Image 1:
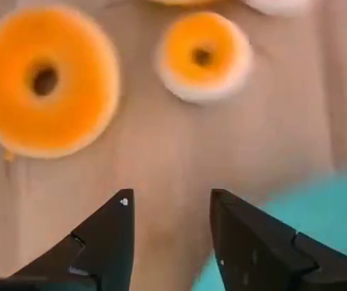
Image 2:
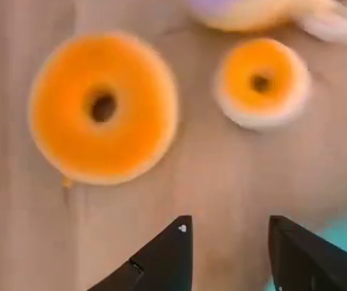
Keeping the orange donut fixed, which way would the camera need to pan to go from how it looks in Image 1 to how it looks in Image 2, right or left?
left
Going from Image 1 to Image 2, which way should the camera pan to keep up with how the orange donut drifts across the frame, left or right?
right
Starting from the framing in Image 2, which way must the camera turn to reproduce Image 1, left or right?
right
